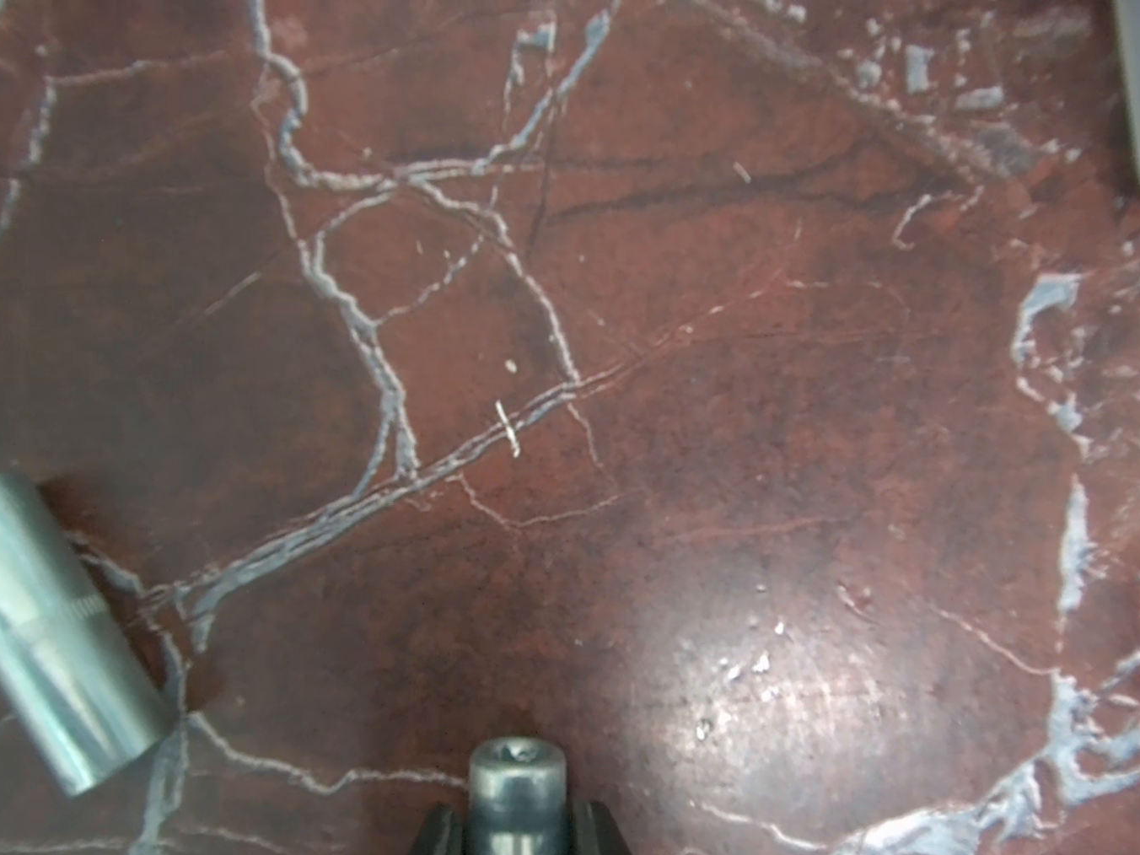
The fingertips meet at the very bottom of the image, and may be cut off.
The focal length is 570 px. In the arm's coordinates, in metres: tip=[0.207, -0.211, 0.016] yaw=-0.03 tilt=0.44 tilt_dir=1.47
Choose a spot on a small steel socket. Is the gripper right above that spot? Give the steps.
Small steel socket: pixel (514, 842)
Where the gripper would land: (514, 823)
Gap right in the image ≈ 0.000 m
Gap up in the image ≈ 0.002 m
Image right, in the arm's axes = (cos(yaw), sin(yaw)) = (cos(-0.03), sin(-0.03)) = (1.000, -0.030)
Image up, in the arm's axes = (-sin(yaw), cos(yaw)) = (0.030, 1.000)
Move = gap right · image right + gap up · image up = 0.000 · (1.000, -0.030) + 0.002 · (0.030, 1.000) = (0.000, 0.002) m
Target = tip + move = (0.207, -0.211) + (0.000, 0.002) = (0.207, -0.209) m
Distance to move = √(0.000² + 0.002²) = 0.002 m
Lined up (within 0.02 m)? 0.002 < 0.02, so yes
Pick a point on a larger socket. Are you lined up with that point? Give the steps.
Larger socket: pixel (34, 631)
Where the gripper would land: (514, 823)
Gap right in the image ≈ -0.074 m
Gap up in the image ≈ 0.033 m
Image right, in the arm's axes = (cos(yaw), sin(yaw)) = (cos(-0.03), sin(-0.03)) = (1.000, -0.030)
Image up, in the arm's axes = (-sin(yaw), cos(yaw)) = (0.030, 1.000)
Move = gap right · image right + gap up · image up = -0.074 · (1.000, -0.030) + 0.033 · (0.030, 1.000) = (-0.073, 0.035) m
Target = tip + move = (0.207, -0.211) + (-0.073, 0.035) = (0.134, -0.176) m
Distance to move = √((-0.073)² + 0.035²) = 0.081 m
Lined up (within 0.02 m)? 0.081 ≥ 0.02, so no
